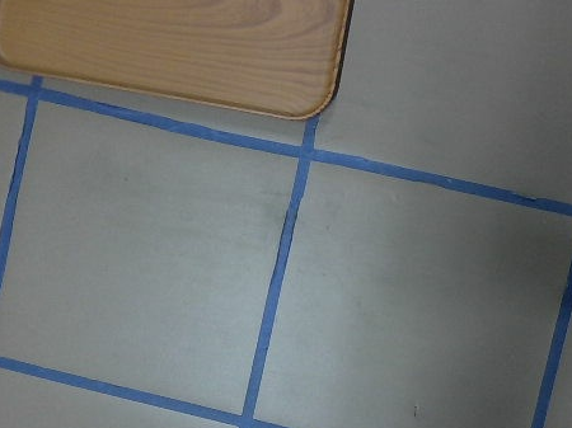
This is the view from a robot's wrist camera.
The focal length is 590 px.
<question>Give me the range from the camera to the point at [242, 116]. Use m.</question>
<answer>Approx. 0.509 meters.</answer>
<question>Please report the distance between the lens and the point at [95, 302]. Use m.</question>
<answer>Approx. 0.525 meters.</answer>
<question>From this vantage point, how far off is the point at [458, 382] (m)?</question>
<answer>Approx. 0.486 meters.</answer>
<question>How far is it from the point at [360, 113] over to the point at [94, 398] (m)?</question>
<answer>Approx. 0.339 meters.</answer>
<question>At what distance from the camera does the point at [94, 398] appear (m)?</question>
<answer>Approx. 0.525 meters.</answer>
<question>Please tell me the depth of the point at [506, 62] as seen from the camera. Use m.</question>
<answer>Approx. 0.481 meters.</answer>
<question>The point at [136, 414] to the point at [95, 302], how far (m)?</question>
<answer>Approx. 0.104 meters.</answer>
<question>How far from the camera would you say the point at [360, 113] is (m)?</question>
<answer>Approx. 0.496 meters.</answer>
